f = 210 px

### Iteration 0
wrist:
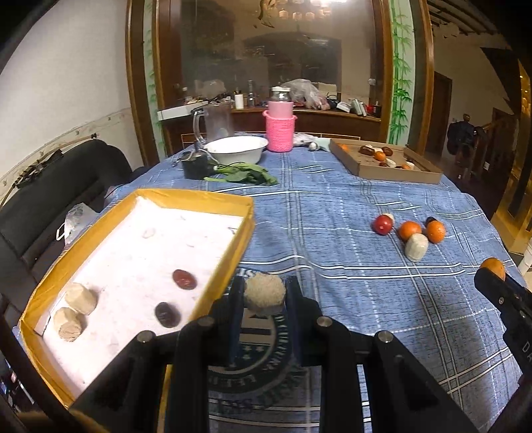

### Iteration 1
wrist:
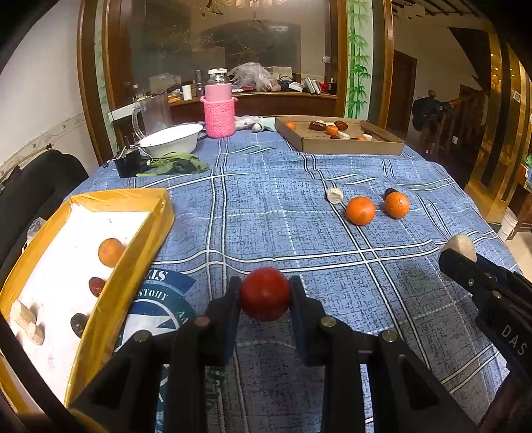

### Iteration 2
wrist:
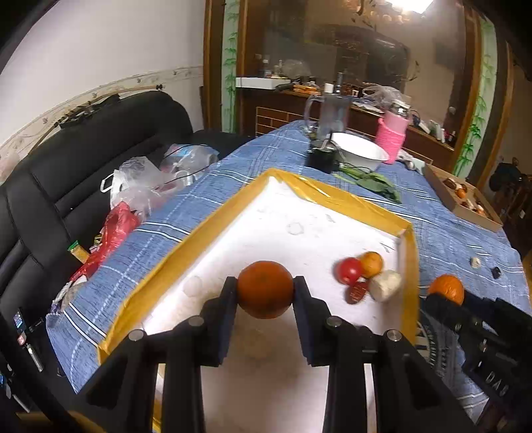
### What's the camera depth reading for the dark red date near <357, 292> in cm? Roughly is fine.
approx. 19 centimetres

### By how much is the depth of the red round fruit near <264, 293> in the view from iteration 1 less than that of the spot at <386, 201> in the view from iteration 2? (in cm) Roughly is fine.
20 centimetres

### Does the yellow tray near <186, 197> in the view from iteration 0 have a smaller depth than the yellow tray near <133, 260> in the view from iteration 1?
no

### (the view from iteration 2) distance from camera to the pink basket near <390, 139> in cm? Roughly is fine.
approx. 43 centimetres

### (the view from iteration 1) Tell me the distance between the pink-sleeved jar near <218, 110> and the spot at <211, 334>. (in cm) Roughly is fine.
approx. 50 centimetres

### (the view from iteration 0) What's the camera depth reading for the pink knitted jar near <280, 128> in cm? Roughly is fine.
approx. 50 centimetres

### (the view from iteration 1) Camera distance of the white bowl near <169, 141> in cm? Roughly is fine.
approx. 34 centimetres

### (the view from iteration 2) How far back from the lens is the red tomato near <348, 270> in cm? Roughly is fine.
approx. 20 centimetres

